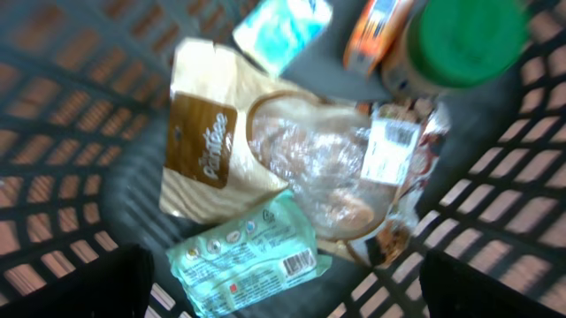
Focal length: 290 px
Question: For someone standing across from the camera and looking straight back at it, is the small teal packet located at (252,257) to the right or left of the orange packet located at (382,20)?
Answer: right

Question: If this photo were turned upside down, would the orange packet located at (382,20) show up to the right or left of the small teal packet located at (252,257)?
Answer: left

